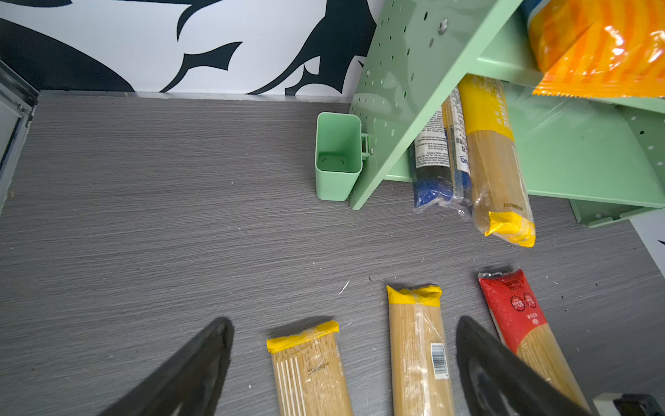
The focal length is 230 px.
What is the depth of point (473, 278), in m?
0.397
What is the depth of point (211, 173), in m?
0.373
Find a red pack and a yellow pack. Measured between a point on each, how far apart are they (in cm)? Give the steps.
Red pack: at (516, 311), depth ≈ 34.7 cm
Yellow pack: at (596, 41), depth ≈ 13.2 cm
Difference across the image ≈ 26.8 cm
Depth difference = 34.7 − 13.2 = 21.5 cm
Straight-line distance = √(difference across the image² + depth difference²) = √(26.8² + 21.5²) = 34.4 cm
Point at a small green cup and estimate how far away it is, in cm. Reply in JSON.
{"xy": [338, 149], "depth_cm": 40.1}
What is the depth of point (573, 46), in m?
0.133
